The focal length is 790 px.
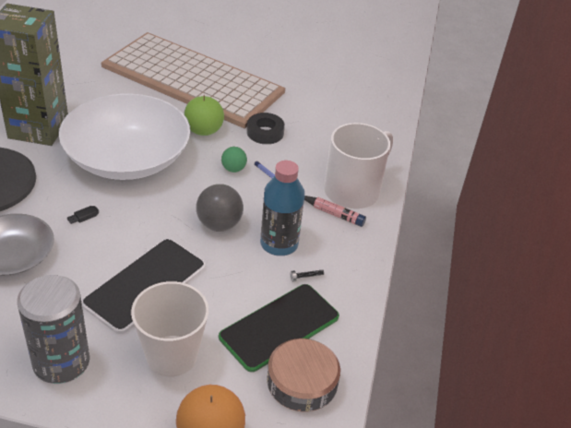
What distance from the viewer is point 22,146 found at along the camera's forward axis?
1218 mm

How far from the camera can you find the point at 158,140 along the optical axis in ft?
4.075

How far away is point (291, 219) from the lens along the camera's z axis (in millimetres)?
1045

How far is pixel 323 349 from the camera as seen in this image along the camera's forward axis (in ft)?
3.064

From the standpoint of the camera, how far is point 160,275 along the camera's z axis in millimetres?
1035

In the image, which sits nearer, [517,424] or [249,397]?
[249,397]

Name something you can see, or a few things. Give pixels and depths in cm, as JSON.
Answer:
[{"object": "bowl", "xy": [8, 244], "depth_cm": 106.0}, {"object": "marker", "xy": [337, 210], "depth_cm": 114.4}, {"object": "can", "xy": [54, 328], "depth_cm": 84.1}, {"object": "bottle", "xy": [282, 210], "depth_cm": 103.1}]

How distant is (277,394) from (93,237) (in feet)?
1.181

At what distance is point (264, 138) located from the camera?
1261mm

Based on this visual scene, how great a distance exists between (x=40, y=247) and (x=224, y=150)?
1.015 ft

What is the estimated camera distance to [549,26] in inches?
58.51

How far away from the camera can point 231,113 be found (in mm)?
1299

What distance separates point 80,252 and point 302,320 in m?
0.317

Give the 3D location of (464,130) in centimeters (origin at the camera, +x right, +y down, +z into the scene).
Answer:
(64.2, -30.0, 281.3)

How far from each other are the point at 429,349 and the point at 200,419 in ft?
4.440

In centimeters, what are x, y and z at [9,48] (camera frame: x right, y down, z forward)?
(-38.9, -23.4, 111.2)
